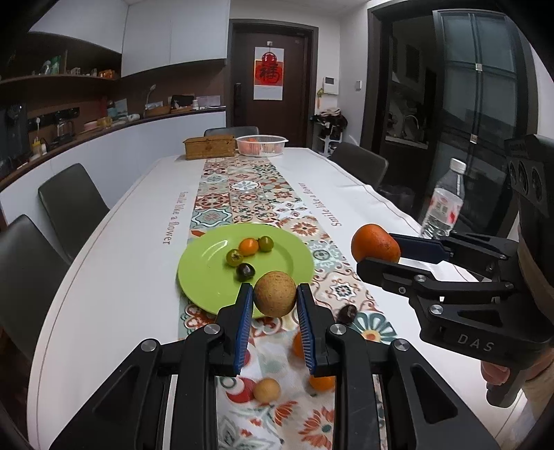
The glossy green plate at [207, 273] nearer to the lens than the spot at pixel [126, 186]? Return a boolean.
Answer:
true
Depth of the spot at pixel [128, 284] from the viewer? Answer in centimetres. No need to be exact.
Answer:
Approximately 30 cm.
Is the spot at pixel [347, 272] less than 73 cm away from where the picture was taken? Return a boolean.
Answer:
true
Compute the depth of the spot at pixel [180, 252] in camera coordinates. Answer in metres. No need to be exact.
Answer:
Roughly 0.38 m.
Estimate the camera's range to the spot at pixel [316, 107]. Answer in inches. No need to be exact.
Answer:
80 in from the camera.
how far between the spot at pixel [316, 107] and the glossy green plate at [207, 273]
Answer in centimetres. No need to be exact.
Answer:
Approximately 234 cm.
